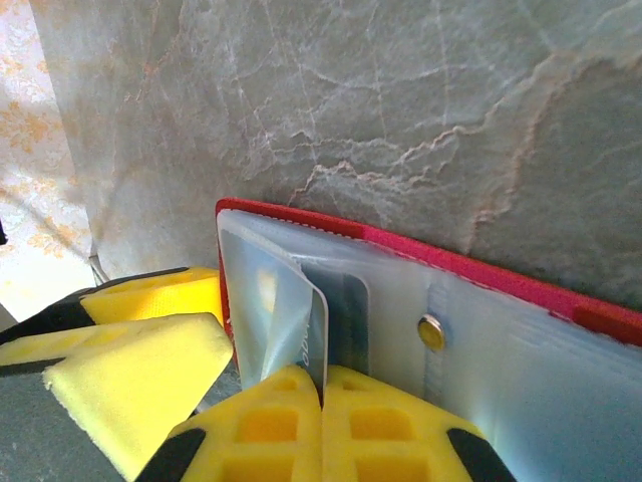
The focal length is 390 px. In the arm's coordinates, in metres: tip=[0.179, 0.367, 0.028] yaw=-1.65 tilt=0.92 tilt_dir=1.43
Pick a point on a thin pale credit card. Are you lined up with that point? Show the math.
Thin pale credit card: at (315, 331)
Where the gripper would land, going straight down: (362, 365)
Gap right in the image ~ 0.000 m
Gap up in the image ~ 0.017 m
Image right, in the arm's axes = (cos(yaw), sin(yaw)) = (cos(-1.65), sin(-1.65)) = (-0.079, -0.997)
Image up, in the arm's axes = (-sin(yaw), cos(yaw)) = (0.997, -0.079)
Move = gap right * image right + gap up * image up = 0.000 * (-0.079, -0.997) + 0.017 * (0.997, -0.079) = (0.017, -0.001) m
New position = tip + move = (0.179, 0.367) + (0.017, -0.001) = (0.196, 0.366) m
Distance to move = sqrt(0.017**2 + (-0.001)**2) = 0.017 m
Lined up (within 0.02 m)? 0.017 < 0.02, so yes
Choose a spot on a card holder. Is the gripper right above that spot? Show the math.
Card holder: at (482, 271)
Where the gripper would land, going straight down: (362, 365)
Gap right in the image ~ 0.028 m
Gap up in the image ~ 0.039 m
Image right, in the arm's axes = (cos(yaw), sin(yaw)) = (cos(-1.65), sin(-1.65)) = (-0.079, -0.997)
Image up, in the arm's axes = (-sin(yaw), cos(yaw)) = (0.997, -0.079)
Move = gap right * image right + gap up * image up = 0.028 * (-0.079, -0.997) + 0.039 * (0.997, -0.079) = (0.037, -0.031) m
New position = tip + move = (0.179, 0.367) + (0.037, -0.031) = (0.216, 0.336) m
Distance to move = sqrt(0.037**2 + (-0.031)**2) = 0.048 m
Lined up (within 0.02 m)? 0.048 >= 0.02, so no
